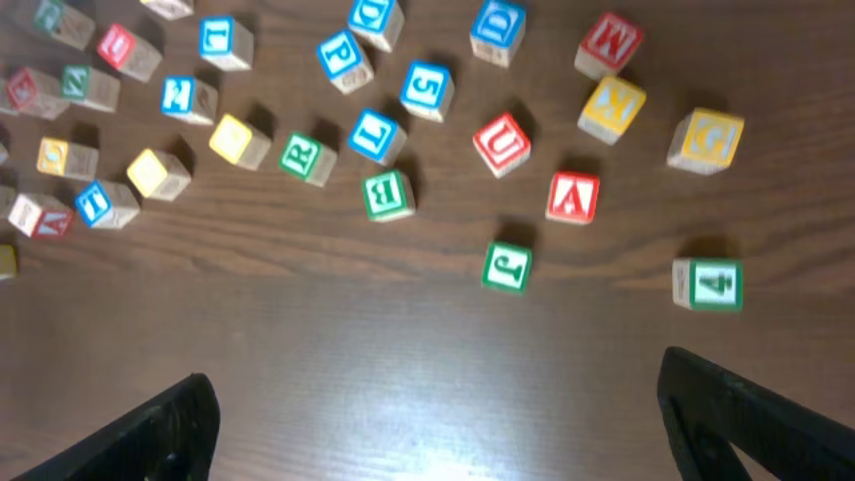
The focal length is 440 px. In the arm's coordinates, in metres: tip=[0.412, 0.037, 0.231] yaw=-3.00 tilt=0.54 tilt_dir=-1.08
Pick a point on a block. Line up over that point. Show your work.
Block: pixel (349, 71)
Spot straight below the gripper: (487, 308)
Offset right in the picture ≈ -0.100 m
Offset up in the picture ≈ 0.178 m
Picture right, in the arm's axes = (cos(yaw), sin(yaw)) = (cos(-3.00), sin(-3.00)) = (-0.990, -0.141)
Picture up, in the arm's axes = (-sin(yaw), cos(yaw)) = (0.141, -0.990)
Move = offset right × picture right + offset up × picture up = -0.100 × (-0.990, -0.141) + 0.178 × (0.141, -0.990) = (0.124, -0.162) m
Target = tip + move = (0.412, 0.037) + (0.124, -0.162) = (0.536, -0.125) m
Distance to move = √(0.124² + (-0.162)²) = 0.204 m
Lined up already (within 0.02 m)? 0.204 ≥ 0.02, so no
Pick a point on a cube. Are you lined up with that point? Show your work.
Cube: pixel (616, 102)
Spot straight below the gripper: (487, 308)
Offset right in the picture ≈ 0.087 m
Offset up in the picture ≈ 0.139 m
Picture right, in the arm's axes = (cos(yaw), sin(yaw)) = (cos(-3.00), sin(-3.00)) = (-0.990, -0.141)
Picture up, in the arm's axes = (-sin(yaw), cos(yaw)) = (0.141, -0.990)
Move = offset right × picture right + offset up × picture up = 0.087 × (-0.990, -0.141) + 0.139 × (0.141, -0.990) = (-0.067, -0.150) m
Target = tip + move = (0.412, 0.037) + (-0.067, -0.150) = (0.345, -0.113) m
Distance to move = √((-0.067)² + (-0.150)²) = 0.164 m
Lined up (within 0.02 m)? 0.164 ≥ 0.02, so no
